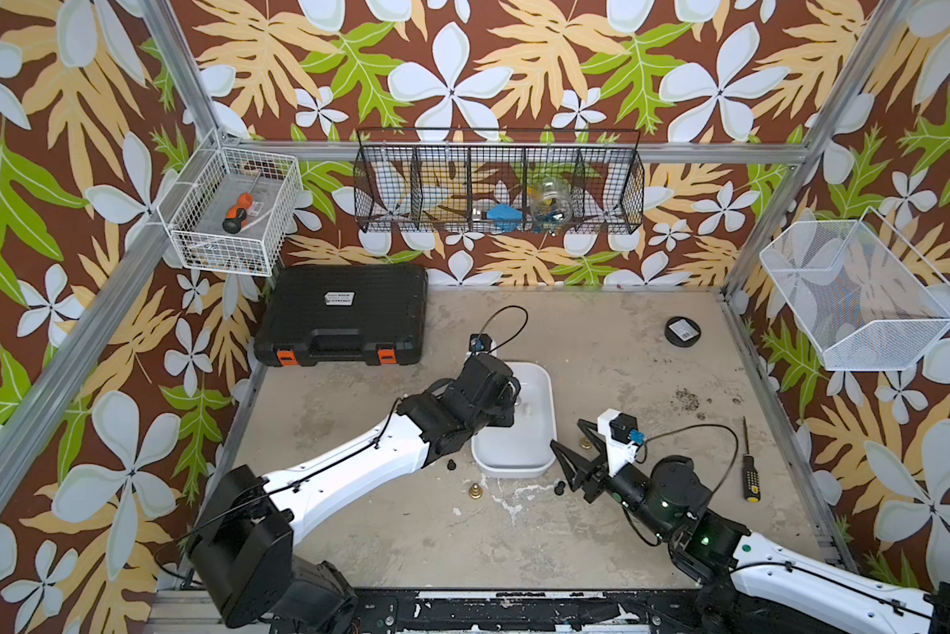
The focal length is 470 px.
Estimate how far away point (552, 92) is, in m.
0.877
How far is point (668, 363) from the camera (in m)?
1.088
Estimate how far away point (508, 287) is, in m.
1.269
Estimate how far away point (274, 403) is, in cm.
103.4
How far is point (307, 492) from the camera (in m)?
0.456
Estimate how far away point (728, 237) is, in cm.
115.3
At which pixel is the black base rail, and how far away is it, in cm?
(668, 619), 75.8 cm
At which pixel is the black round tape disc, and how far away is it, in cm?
(681, 331), 112.7 cm
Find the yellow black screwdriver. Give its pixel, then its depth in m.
(749, 475), 0.892 m
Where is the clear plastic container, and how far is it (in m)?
(551, 203), 1.000 m
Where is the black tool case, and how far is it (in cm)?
(309, 314), 110.7 cm
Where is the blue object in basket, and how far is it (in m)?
(504, 216), 0.959 m
